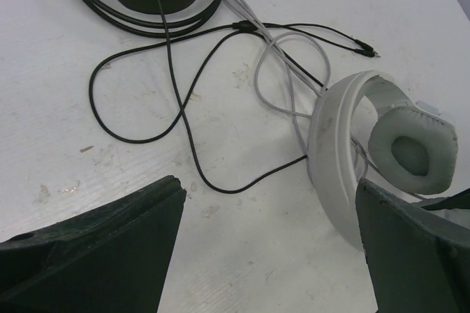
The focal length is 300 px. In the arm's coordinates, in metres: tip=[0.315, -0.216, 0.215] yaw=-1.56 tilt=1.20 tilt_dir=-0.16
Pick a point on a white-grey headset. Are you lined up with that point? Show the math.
White-grey headset: at (329, 139)
Where the gripper would land if lowered vertically: (200, 211)
Offset right in the image: about 0.073 m
Offset up in the image: about 0.049 m
Image right, in the arm's axes = (cos(yaw), sin(yaw)) = (cos(-1.56), sin(-1.56)) = (0.011, -1.000)
Image up, in the arm's axes = (-sin(yaw), cos(yaw)) = (1.000, 0.011)
Move = offset right * image right + offset up * image up = 0.073 * (0.011, -1.000) + 0.049 * (1.000, 0.011) = (0.050, -0.072) m
Goal = tip + move = (0.315, -0.216) + (0.050, -0.072) = (0.365, -0.288) m
Length of the move = sqrt(0.050^2 + (-0.072)^2) = 0.088 m
Lined up (within 0.02 m)? 0.088 >= 0.02, so no
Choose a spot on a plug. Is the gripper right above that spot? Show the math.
Plug: at (366, 48)
Where the gripper would land if lowered vertically: (200, 211)
Offset right in the image: about 0.237 m
Offset up in the image: about 0.261 m
Image right, in the arm's axes = (cos(yaw), sin(yaw)) = (cos(-1.56), sin(-1.56)) = (0.011, -1.000)
Image up, in the arm's axes = (-sin(yaw), cos(yaw)) = (1.000, 0.011)
Move = offset right * image right + offset up * image up = 0.237 * (0.011, -1.000) + 0.261 * (1.000, 0.011) = (0.264, -0.234) m
Goal = tip + move = (0.315, -0.216) + (0.264, -0.234) = (0.579, -0.450) m
Length of the move = sqrt(0.264^2 + (-0.234)^2) = 0.353 m
Lined up (within 0.02 m)? 0.353 >= 0.02, so no
